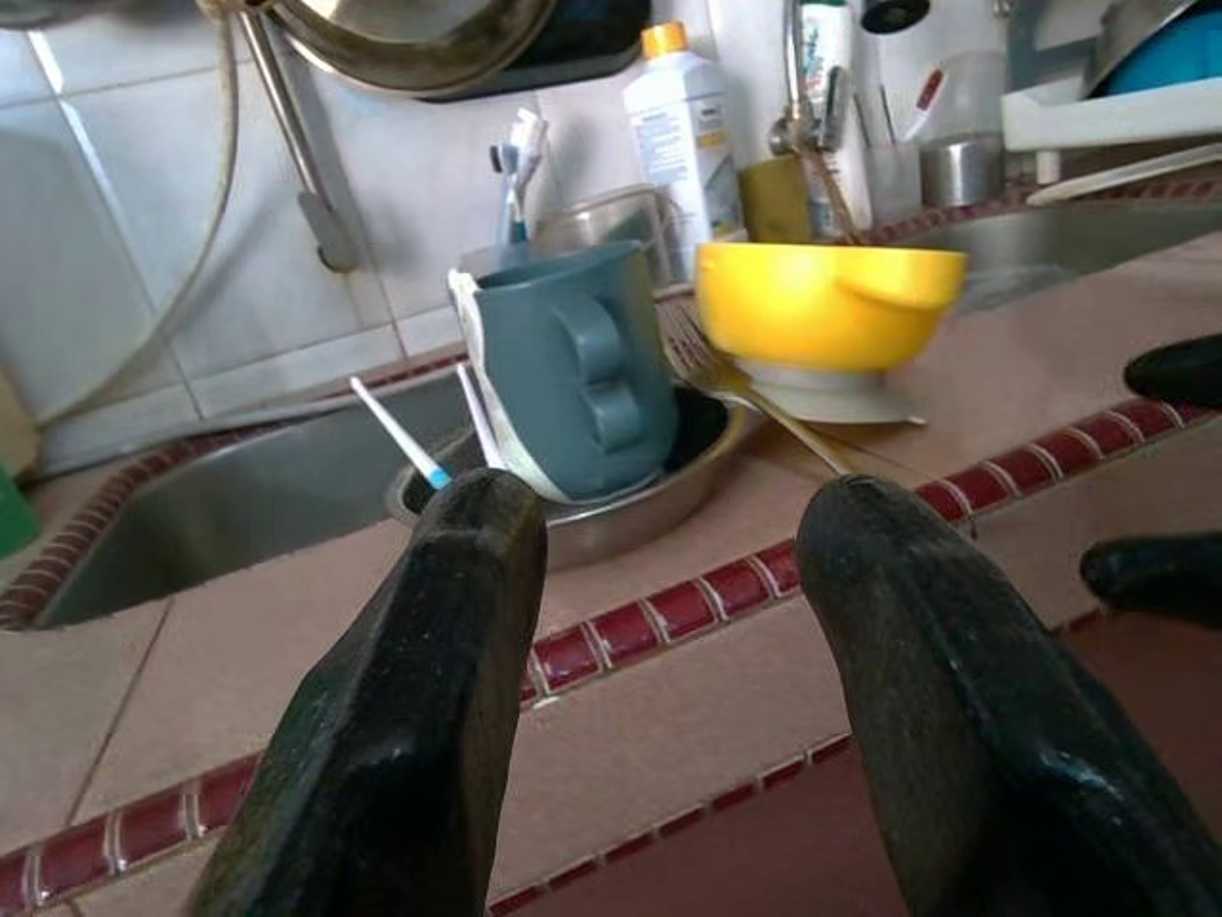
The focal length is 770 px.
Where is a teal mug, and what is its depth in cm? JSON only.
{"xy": [562, 335], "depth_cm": 27.9}
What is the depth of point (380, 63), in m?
0.63
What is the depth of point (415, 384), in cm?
65.6
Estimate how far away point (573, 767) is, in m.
0.24
